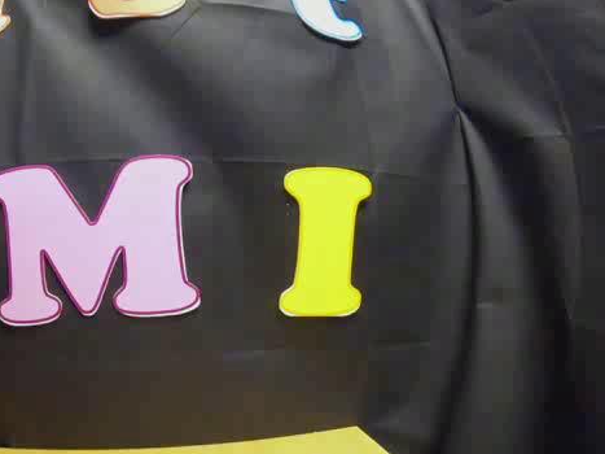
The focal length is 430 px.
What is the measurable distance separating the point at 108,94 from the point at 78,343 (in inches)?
20.57

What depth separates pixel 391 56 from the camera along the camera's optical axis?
895 mm

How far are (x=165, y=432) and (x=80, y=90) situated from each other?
768mm

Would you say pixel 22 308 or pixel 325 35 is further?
pixel 325 35

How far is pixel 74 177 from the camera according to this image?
63.6 cm

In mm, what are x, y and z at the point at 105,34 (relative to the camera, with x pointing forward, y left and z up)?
(677, 326, 448)

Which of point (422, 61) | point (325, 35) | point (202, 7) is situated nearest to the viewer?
point (202, 7)

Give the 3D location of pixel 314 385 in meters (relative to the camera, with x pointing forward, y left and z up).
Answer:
(0.803, -0.040, -0.357)

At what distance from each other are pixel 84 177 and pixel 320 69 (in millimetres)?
532

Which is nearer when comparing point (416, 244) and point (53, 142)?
point (53, 142)

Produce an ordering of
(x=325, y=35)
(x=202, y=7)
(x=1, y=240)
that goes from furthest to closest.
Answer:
(x=325, y=35) → (x=202, y=7) → (x=1, y=240)

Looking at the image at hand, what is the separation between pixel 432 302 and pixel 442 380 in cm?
20.6

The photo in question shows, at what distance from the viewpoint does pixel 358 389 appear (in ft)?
2.75

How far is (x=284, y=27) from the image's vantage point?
807 millimetres

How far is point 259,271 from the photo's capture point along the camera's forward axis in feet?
2.48

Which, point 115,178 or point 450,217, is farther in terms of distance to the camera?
point 450,217

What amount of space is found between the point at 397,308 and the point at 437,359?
7.22 inches

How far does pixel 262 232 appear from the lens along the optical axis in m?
0.76

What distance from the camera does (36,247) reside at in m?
0.60

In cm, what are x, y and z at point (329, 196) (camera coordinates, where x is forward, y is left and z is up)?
(80.1, -5.4, 6.6)

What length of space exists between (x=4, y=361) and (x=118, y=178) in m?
0.44

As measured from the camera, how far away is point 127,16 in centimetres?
69.6

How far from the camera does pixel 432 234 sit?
89.1 cm
